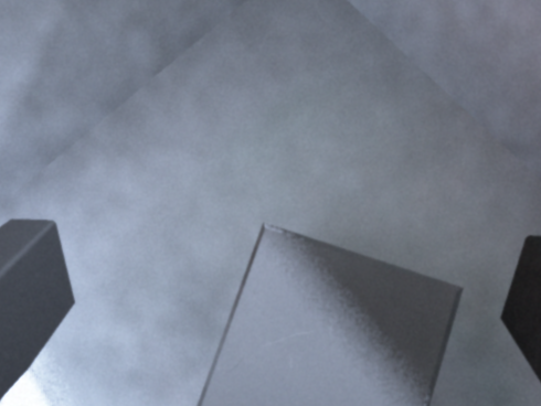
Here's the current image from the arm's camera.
Now determine: point (366, 15) or the block at (329, 358), which is farther from the camera? point (366, 15)
Say the depth of the bin at (286, 130). Answer in m. 0.136
Depth of point (218, 326) from the viewer (m)? 0.126
Would you say point (484, 169) lies more than 0.2m from where the camera is? (yes/no) No
Less than 0.2m between the lens and point (265, 64)? (yes/no) Yes
For this image, determine the depth of point (488, 342). Answer in m. 0.112
Could you estimate how far point (186, 372) is from the camera (m)? 0.125
